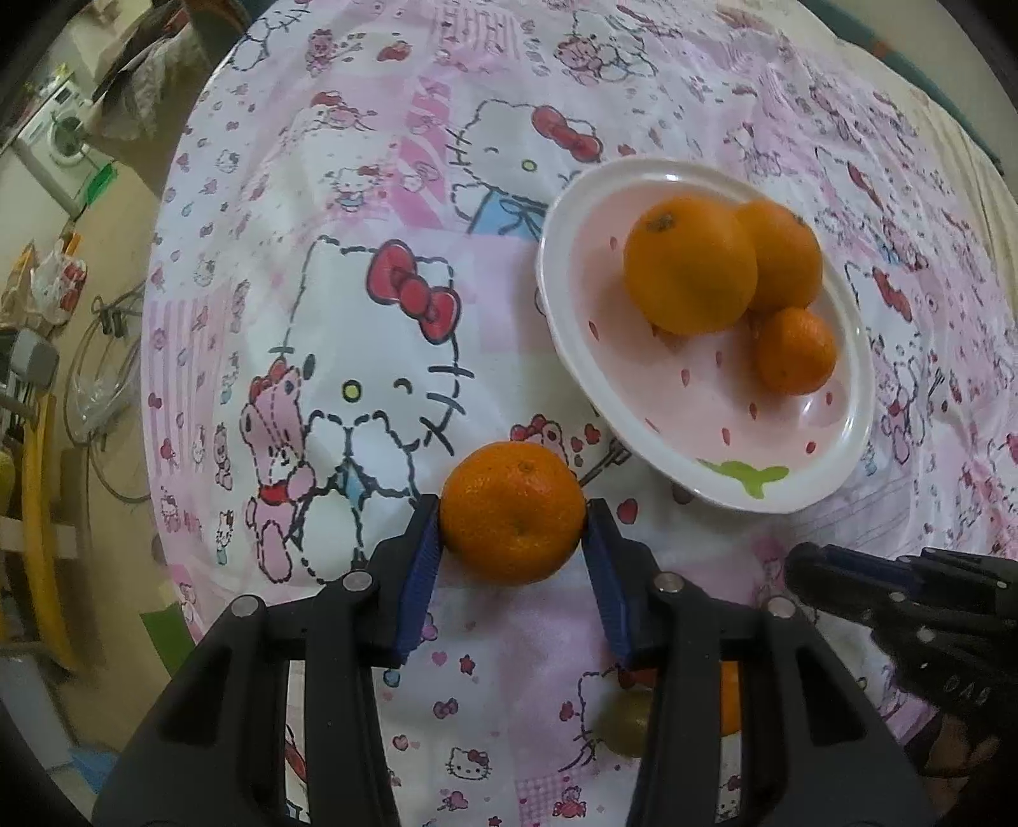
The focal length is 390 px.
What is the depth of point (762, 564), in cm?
14.3
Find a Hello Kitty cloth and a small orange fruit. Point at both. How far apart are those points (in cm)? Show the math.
Hello Kitty cloth: pixel (344, 322), depth ≈ 13.6 cm
Small orange fruit: pixel (514, 506), depth ≈ 10.3 cm
Gap across the image ≈ 8.6 cm
Depth gap = 13.6 - 10.3 = 3.3 cm
Distance = √(gap across the image² + depth gap²) = √(8.6² + 3.3²) = 9.2 cm
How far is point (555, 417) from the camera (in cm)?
15.3
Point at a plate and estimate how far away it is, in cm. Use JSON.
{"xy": [691, 406], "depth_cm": 16.4}
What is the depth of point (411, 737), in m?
0.103
